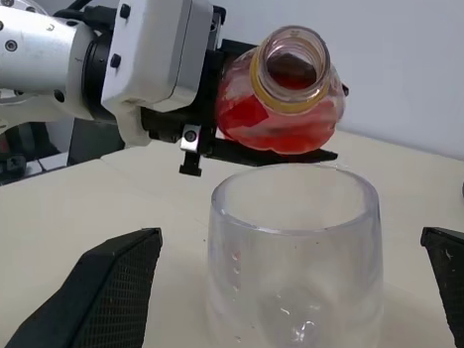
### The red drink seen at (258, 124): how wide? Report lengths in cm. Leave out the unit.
5.5

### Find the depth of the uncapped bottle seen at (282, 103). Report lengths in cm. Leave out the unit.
15.1

